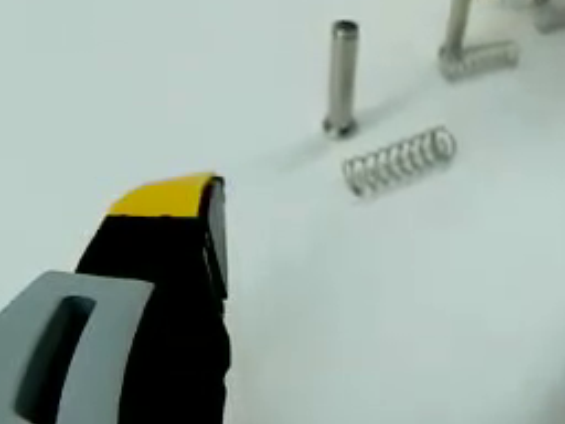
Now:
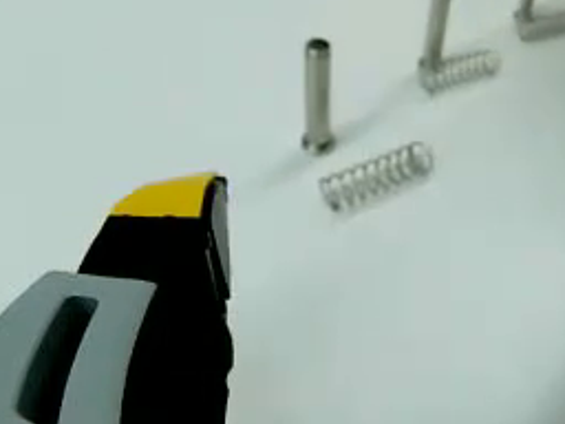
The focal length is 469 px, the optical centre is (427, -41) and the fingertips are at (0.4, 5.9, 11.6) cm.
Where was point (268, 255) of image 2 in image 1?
[288, 237]
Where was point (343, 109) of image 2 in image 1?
[365, 93]
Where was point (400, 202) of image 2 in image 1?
[421, 187]
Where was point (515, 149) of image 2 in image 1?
[535, 137]
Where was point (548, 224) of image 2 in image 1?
out of view
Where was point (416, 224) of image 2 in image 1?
[434, 210]
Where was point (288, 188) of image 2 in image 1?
[309, 171]
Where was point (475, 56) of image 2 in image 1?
[496, 45]
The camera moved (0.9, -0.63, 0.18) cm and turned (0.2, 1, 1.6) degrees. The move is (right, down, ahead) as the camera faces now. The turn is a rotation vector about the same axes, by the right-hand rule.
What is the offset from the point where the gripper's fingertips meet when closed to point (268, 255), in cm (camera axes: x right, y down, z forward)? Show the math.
In image 1: (288, 237)
Lens distortion: too large to triangulate
Depth by eye ≈ 14.7 cm
Right of the camera ≈ -6.2 cm
Down from the camera ≈ 11.4 cm
From the fingertips = (right, down, depth) − fingertips = (-6.2, 11.4, 14.7) − (0.4, 5.9, 11.6) = (-6.6, 5.5, 3.1) cm
Between the fingers? no
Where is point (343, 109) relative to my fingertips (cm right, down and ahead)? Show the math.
In image 1: (365, 93)
Lens distortion: too large to triangulate
Depth by eye ≈ 24.2 cm
Right of the camera ≈ -4.6 cm
Down from the camera ≈ 8.1 cm
From the fingertips = (right, down, depth) − fingertips = (-4.6, 8.1, 24.2) − (0.4, 5.9, 11.6) = (-5.0, 2.2, 12.6) cm
Between the fingers? no
